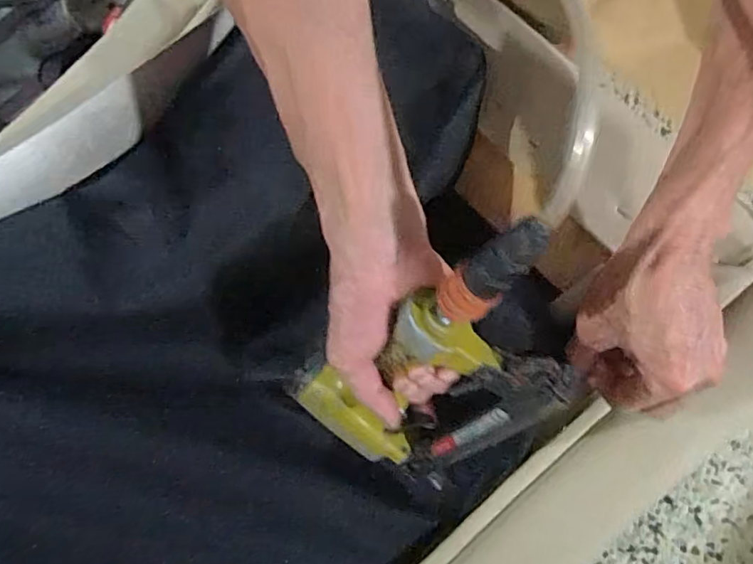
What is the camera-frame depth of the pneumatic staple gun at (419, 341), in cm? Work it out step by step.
Edges: (296, 401), (550, 230)
Physical size across the view ~ 18.8 cm
Apparent size = sqrt((550 - 296)**2 + (401 - 230)**2) = 306 px
Focal length ~ 550 px
Distance from the camera = focal length * physical size / apparent size = 550 * 18.8 / 306 = 33.8 cm
